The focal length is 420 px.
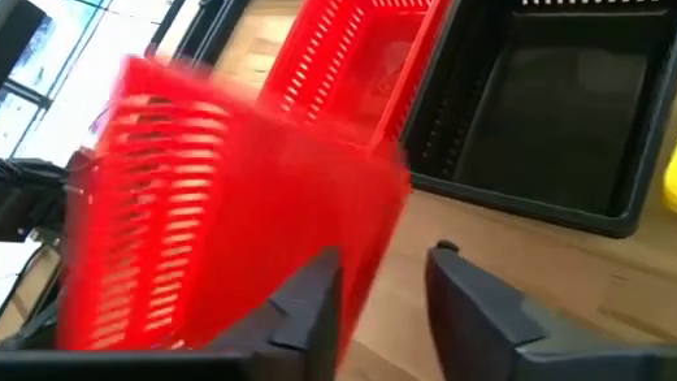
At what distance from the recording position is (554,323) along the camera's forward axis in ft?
0.216

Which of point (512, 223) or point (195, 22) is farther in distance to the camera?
point (195, 22)

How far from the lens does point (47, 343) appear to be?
0.502 metres

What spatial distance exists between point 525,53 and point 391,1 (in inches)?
4.77

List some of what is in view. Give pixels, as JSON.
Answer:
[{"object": "held basket", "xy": [234, 215]}]

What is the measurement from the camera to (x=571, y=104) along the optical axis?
287mm

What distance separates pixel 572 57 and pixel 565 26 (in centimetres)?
2.8

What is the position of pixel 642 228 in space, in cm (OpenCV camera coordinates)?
(18.4, 2.3, 25.1)

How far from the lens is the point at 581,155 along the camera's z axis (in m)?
0.276

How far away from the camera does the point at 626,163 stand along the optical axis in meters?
0.254

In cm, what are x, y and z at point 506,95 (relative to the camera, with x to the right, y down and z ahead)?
(12.6, -7.1, 31.4)

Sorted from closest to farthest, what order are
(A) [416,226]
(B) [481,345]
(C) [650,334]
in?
(B) [481,345] → (C) [650,334] → (A) [416,226]

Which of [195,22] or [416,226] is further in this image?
[195,22]

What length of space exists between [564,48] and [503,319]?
29.6cm

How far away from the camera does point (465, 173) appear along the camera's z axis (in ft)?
1.021

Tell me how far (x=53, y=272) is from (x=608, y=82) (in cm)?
65.8

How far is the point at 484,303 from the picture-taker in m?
0.073

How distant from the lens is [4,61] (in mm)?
735
